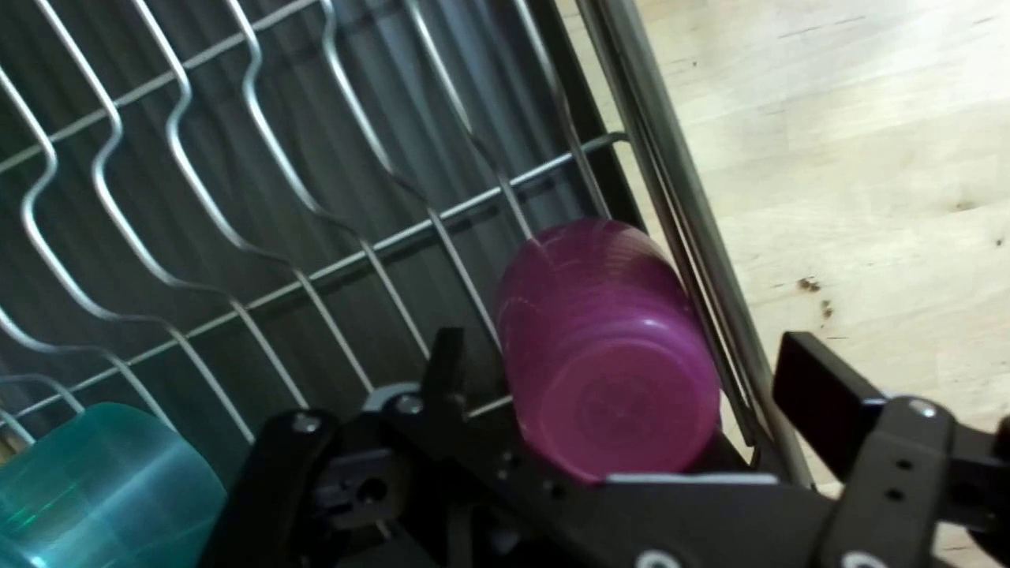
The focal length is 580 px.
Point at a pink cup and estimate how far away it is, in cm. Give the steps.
Position in the image: (604, 352)
Endpoints: (507, 378), (698, 327)
Apparent size = sqrt((698 - 507)^2 + (378 - 327)^2) = 198 px
True size ≈ 5.6 cm
Depth = focal length * true size / apparent size = 580 * 5.6 / 198 = 16.4 cm
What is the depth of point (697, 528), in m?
0.09
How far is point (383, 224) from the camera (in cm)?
24.1
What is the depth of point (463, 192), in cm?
23.8
